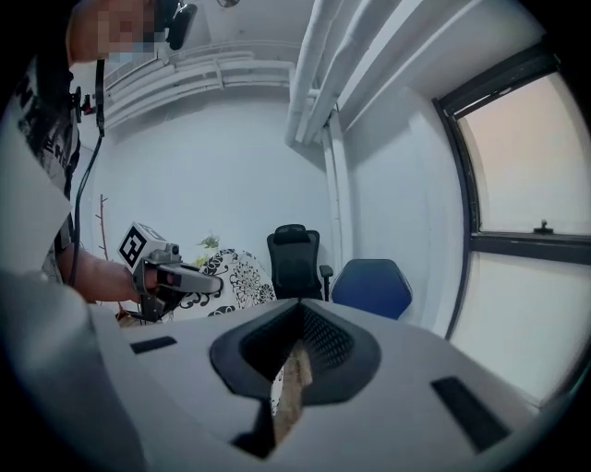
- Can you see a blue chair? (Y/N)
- Y
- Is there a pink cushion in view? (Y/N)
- N
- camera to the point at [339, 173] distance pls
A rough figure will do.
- 3 feet
